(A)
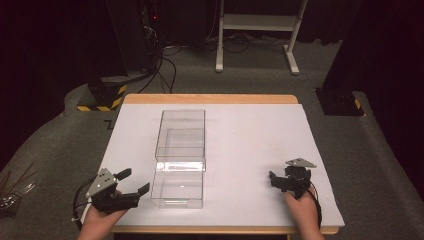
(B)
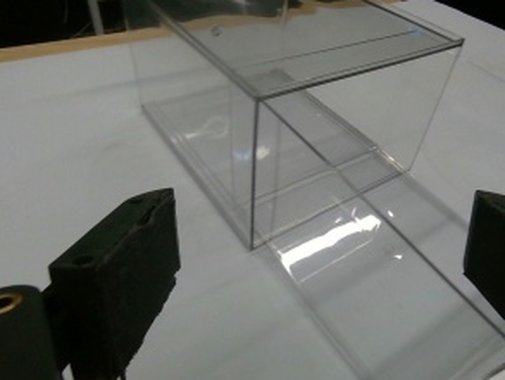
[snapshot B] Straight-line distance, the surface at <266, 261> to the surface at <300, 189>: 71 millimeters.
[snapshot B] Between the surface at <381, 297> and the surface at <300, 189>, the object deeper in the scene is the surface at <300, 189>.
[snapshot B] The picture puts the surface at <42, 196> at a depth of 272 millimeters.
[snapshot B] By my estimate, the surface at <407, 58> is 203 millimeters from the camera.
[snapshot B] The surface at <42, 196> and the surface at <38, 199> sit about 4 millimeters from each other.
